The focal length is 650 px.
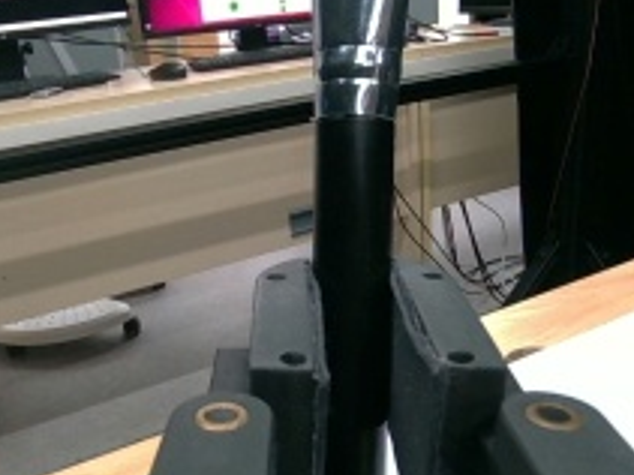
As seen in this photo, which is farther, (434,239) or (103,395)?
(434,239)

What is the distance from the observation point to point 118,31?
1.76 m

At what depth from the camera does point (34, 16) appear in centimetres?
156.6

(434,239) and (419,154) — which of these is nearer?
(419,154)

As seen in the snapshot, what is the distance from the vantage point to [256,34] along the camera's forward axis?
1.89 meters

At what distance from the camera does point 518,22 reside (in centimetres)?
144.2

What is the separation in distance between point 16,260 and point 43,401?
0.52 metres

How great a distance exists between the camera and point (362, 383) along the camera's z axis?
97mm

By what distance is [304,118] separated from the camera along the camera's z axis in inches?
45.69

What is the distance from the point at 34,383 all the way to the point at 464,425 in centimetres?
188.4

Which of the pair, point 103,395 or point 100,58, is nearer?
point 103,395

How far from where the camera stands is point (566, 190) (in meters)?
1.52

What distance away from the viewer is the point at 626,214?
158.4cm

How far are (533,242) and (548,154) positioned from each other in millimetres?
229

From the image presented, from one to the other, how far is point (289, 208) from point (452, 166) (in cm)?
48.7

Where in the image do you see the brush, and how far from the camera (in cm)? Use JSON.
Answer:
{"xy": [353, 263], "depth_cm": 9.2}

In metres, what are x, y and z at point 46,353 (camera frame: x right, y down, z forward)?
(-0.811, 0.347, 1.893)

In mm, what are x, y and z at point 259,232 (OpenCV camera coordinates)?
(-140, -9, 1577)
